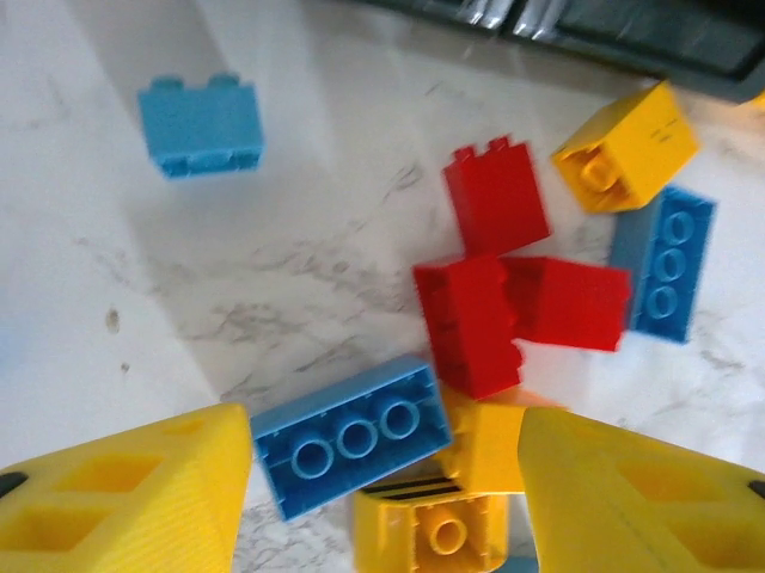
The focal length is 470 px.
> To reach the yellow brick @ (436, 525) in this image, which way should the small light blue brick @ (200, 123) go vertically?
down
> Given that the small light blue brick @ (200, 123) won't move, must the yellow brick @ (436, 525) go left or right to reach it?
left
> Is the width of the small light blue brick @ (200, 123) over 0.06 metres? Answer yes or no.
no
